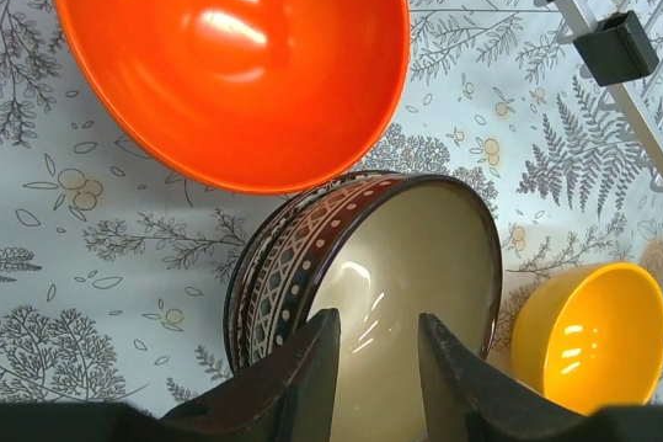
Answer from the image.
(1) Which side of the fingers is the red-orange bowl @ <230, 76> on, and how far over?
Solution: About 54 millimeters to the left, I think.
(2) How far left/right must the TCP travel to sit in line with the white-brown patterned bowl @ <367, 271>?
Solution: Should be 5 millimeters to the left.
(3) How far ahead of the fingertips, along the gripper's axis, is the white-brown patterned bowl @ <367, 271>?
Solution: About 51 millimeters.
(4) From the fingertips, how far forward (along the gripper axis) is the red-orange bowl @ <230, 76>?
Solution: About 81 millimeters along the axis.
